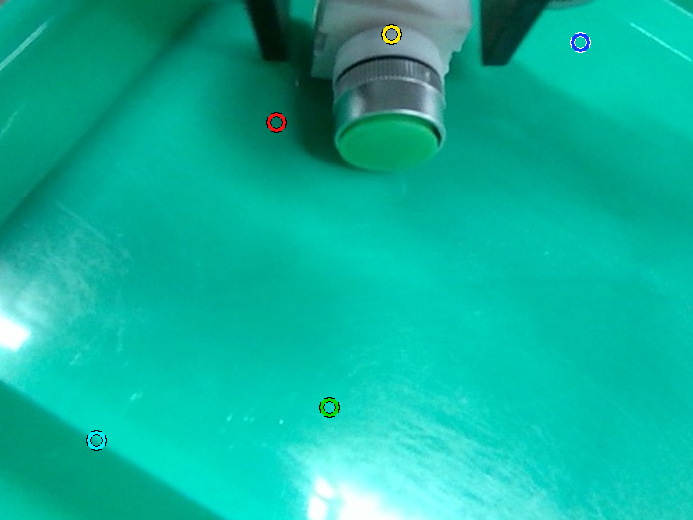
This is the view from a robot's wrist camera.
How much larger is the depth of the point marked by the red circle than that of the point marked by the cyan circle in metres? Roughly 0.030m.
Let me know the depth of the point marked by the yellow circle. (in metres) Close to 0.130m.
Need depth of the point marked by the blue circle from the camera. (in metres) Roughly 0.180m.
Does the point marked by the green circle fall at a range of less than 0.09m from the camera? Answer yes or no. no
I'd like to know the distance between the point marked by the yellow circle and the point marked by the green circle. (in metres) Straight line: 0.089m.
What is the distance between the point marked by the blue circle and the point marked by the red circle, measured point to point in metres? Approximately 0.106m.
